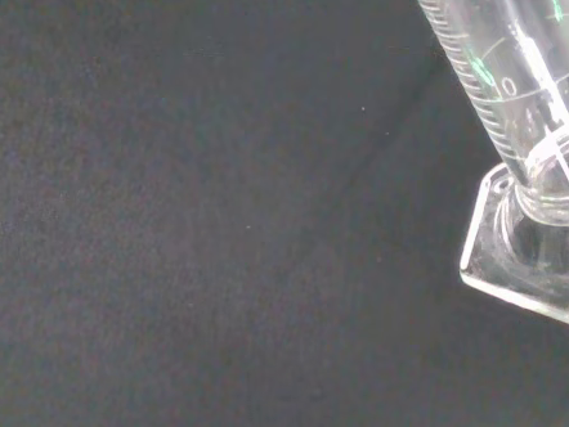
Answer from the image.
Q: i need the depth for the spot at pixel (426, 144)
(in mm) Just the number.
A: 355
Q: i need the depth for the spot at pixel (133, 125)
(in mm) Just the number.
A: 298
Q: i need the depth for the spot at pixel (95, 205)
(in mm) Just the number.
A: 306
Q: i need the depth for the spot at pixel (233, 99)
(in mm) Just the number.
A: 310
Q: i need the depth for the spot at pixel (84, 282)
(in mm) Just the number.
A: 318
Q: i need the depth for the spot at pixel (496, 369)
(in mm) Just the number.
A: 438
